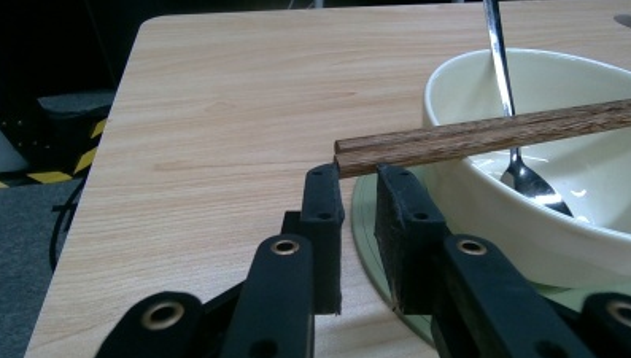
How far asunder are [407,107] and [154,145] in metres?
0.179

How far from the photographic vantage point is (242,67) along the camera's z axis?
0.292 m

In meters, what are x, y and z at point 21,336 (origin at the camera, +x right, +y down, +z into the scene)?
(-0.619, 0.331, 0.740)

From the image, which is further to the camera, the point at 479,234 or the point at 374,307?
the point at 374,307

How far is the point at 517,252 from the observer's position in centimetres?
11.2

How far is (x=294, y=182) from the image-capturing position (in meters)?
0.203

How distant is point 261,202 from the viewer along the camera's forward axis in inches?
7.55

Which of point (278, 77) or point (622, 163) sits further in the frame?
point (278, 77)

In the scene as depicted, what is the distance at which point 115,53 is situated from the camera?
1103 millimetres

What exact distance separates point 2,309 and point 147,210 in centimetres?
88.1

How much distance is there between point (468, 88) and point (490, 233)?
9.8 centimetres

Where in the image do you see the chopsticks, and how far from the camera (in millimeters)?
(501, 131), 104 millimeters

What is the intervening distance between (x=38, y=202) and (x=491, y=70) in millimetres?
1189

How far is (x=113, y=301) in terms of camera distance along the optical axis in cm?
15.2

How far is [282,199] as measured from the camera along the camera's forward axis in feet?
0.637

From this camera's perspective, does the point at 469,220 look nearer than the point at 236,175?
Yes

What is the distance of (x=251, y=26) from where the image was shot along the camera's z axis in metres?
0.349

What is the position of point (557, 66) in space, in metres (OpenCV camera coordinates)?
(0.125, -0.058, 0.174)
